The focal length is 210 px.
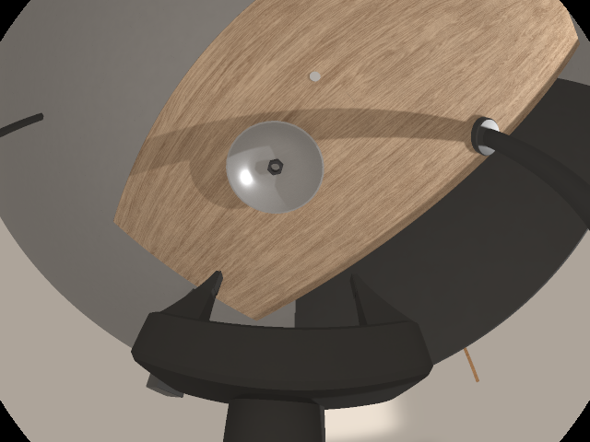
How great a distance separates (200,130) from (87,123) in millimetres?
1306

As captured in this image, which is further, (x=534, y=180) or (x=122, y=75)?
(x=122, y=75)

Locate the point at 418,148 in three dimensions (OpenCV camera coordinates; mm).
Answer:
(245, -144, 363)

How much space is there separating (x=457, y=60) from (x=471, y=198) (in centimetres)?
45.8

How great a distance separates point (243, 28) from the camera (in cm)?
25.2

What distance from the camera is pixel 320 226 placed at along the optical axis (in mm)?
462

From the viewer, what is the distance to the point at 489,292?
1.143ft

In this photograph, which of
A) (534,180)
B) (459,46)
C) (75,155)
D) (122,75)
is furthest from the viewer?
(75,155)

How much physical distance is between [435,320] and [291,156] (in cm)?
52.3

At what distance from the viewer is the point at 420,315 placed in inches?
18.44

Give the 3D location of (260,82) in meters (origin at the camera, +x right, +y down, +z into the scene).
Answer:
(-0.059, -0.236, 0.309)

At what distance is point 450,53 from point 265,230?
1.812ft

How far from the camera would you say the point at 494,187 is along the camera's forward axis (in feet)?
1.563

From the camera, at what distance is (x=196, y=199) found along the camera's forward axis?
1.406 ft

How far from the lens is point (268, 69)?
11.69 inches

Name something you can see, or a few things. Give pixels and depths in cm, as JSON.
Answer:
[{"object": "bowl", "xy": [257, 158], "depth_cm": 38.0}, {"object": "nut", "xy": [273, 170], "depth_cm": 38.5}, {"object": "coin", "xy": [314, 76], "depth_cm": 30.2}]

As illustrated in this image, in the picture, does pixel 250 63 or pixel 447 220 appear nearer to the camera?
pixel 250 63

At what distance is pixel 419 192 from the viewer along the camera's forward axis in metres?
0.414
